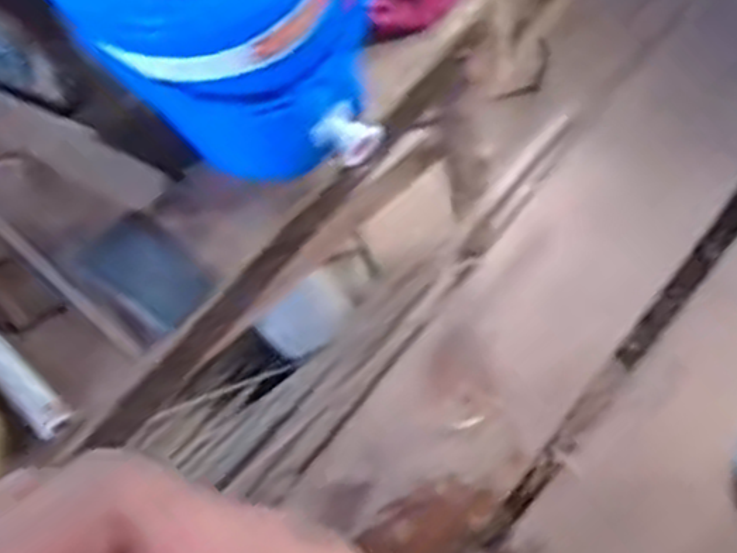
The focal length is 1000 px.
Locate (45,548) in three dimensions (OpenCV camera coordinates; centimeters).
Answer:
(-5.3, 4.6, 19.4)

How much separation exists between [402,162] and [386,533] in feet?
1.701

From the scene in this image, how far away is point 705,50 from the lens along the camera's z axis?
58.29 inches

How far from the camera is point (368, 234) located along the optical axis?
133.2cm

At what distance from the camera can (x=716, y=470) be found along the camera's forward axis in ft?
4.258

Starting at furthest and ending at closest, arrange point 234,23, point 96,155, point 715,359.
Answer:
point 715,359
point 96,155
point 234,23

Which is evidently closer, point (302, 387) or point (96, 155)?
point (96, 155)

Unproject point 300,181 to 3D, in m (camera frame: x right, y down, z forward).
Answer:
(-0.052, -0.080, 0.860)

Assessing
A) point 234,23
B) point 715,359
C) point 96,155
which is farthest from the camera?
point 715,359

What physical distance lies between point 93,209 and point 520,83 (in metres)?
0.795

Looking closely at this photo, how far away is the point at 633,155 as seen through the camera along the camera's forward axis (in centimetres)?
150.5

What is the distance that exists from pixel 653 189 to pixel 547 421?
1.290 ft

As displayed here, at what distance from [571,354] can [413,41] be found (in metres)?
0.711

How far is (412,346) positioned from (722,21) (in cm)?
69.6

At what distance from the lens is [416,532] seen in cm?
139.8

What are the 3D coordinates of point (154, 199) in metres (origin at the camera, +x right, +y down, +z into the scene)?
(-0.164, -0.063, 0.860)

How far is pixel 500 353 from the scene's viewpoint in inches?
55.84

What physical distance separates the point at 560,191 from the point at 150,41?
3.162 feet

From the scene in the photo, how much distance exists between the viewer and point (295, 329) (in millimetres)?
1355

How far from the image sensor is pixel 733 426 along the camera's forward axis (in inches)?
50.99

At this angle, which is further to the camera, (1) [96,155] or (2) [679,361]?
(2) [679,361]

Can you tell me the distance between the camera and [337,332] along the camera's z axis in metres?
1.347

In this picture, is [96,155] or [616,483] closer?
[96,155]
